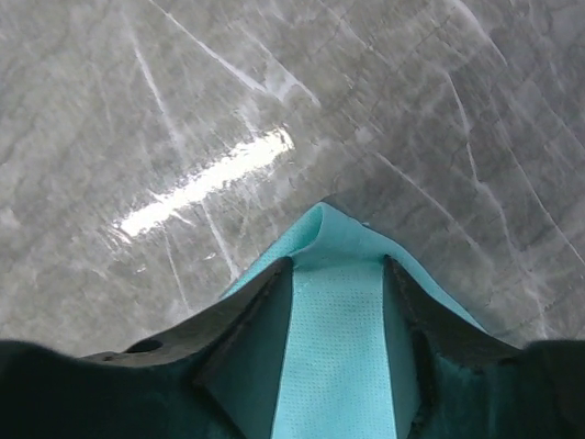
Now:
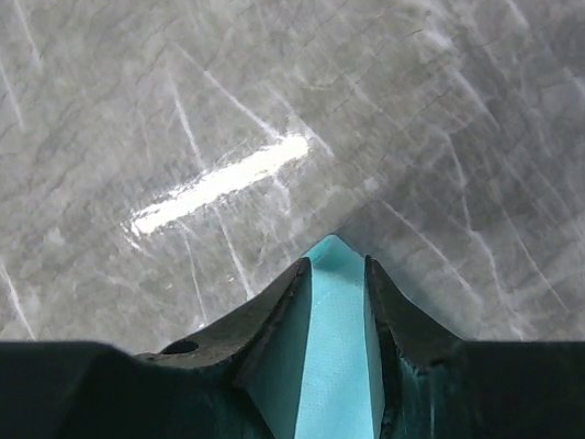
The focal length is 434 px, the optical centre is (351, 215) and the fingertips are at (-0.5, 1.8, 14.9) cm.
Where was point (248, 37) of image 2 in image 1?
out of view
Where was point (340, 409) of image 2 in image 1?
[343, 392]
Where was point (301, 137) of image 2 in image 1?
[282, 85]
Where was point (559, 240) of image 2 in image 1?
[576, 187]
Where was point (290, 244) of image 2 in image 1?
[275, 210]
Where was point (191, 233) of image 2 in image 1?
[163, 205]
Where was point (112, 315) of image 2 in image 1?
[80, 305]
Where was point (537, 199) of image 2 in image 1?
[550, 141]
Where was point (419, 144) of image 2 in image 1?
[416, 85]
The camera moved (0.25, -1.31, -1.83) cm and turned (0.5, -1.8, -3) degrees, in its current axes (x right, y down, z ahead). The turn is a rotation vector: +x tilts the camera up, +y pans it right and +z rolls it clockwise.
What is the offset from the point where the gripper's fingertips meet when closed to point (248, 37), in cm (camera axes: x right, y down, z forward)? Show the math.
In image 1: out of view, so can't triangulate
Depth ≈ 14.9 cm
Right of the camera = (x - centre x) × depth / focal length = (248 - 351) × 14.9 / 434 = -3.5 cm
Down from the camera = (y - centre y) × depth / focal length = (37 - 215) × 14.9 / 434 = -6.1 cm
From the fingertips = (right, down, depth) - fingertips = (-3.5, -6.1, 14.9) - (-0.5, 1.8, 14.9) = (-3.0, -7.9, 0.0) cm
Is that point where the fingertips would close? no
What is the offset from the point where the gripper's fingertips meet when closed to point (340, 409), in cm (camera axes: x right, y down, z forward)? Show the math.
In image 1: (343, 392)
Lens distortion: small
Without the rotation = (343, 392) rotated by (-0.5, 1.8, 3) degrees = (347, 396)
Shift in y = 396 - 409 = -13 px
Pixels from centre = 396 - 215 = 181 px
Depth = (focal length × move down - pixels from centre × move ahead) / shift = (434 × (-1.31) - 181 × (-1.83)) / (-13) = (-568.54 - (-331.23)) / (-13) = -237.31 / (-13) = 18.3 cm
Right of the camera = (x - centre x) × depth / focal length = (340 - 351) × 18.3 / 434 = -0.5 cm
Down from the camera = (y - centre y) × depth / focal length = (409 - 215) × 18.3 / 434 = 8.2 cm
From the fingertips = (right, down, depth) - fingertips = (-0.5, 8.2, 18.3) - (-0.5, 1.8, 14.9) = (0.0, 6.4, 3.4) cm
Is that point where the fingertips would close? no
